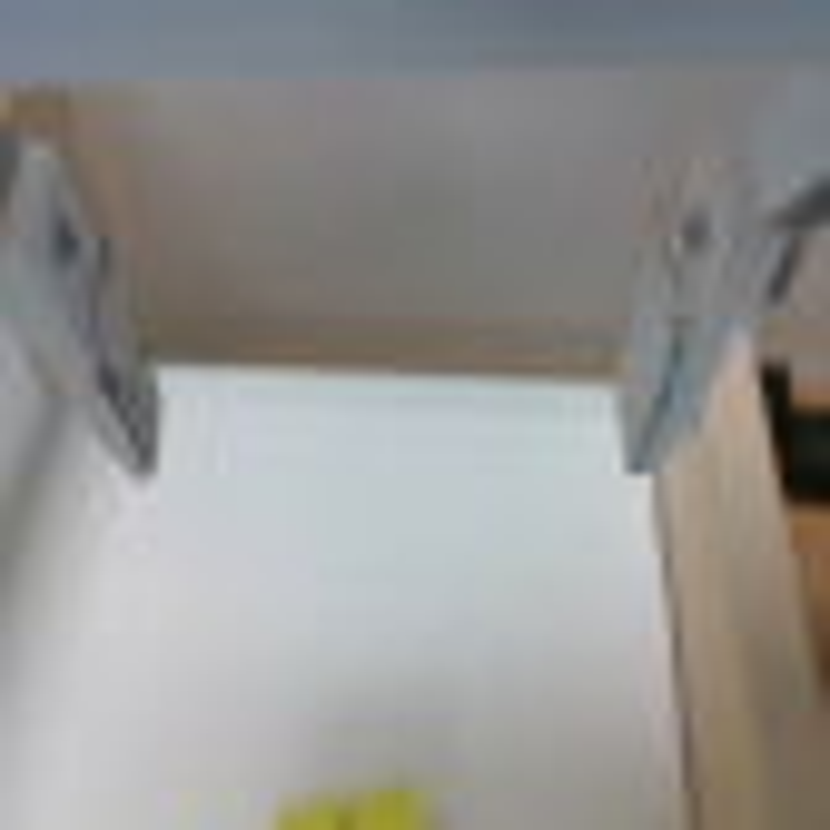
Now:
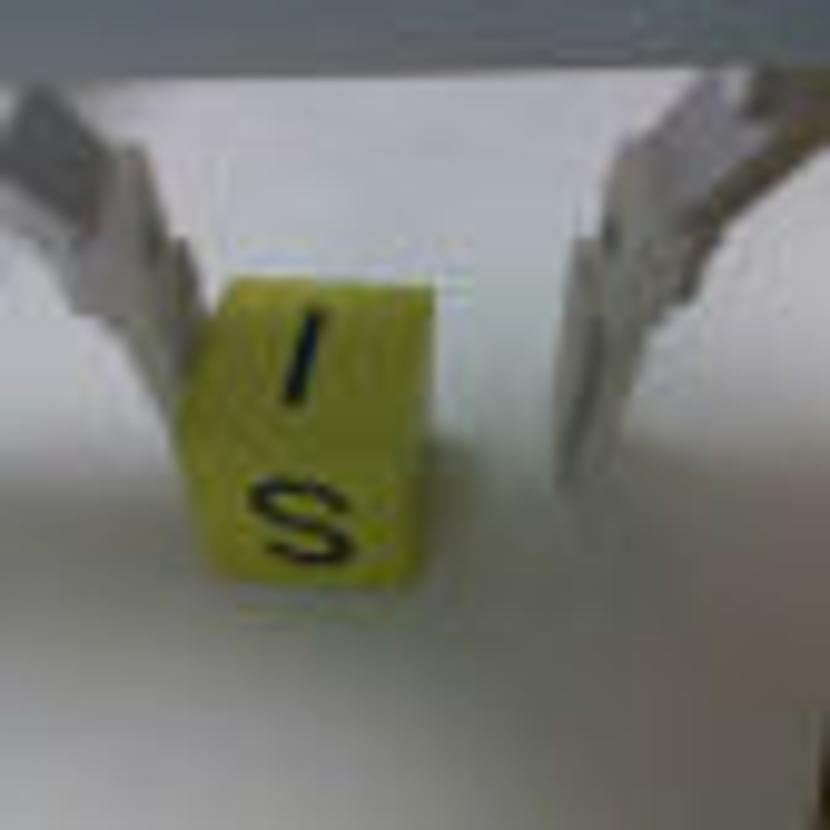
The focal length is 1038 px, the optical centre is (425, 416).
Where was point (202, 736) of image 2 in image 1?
out of view
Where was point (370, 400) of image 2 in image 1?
out of view
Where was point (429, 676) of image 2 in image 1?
out of view
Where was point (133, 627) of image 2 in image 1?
out of view
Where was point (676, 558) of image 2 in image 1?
out of view
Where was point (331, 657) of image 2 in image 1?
out of view
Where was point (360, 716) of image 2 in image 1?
out of view
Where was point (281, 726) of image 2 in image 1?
out of view
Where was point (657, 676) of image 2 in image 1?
out of view
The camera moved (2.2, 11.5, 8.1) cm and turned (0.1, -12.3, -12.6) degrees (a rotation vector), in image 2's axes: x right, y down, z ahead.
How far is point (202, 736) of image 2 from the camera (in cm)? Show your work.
Same point in image 1: out of view, so can't triangulate
Depth by eye ≈ 15.1 cm
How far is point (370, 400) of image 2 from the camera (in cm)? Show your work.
Same point in image 1: out of view, so can't triangulate
Depth by eye ≈ 14.3 cm
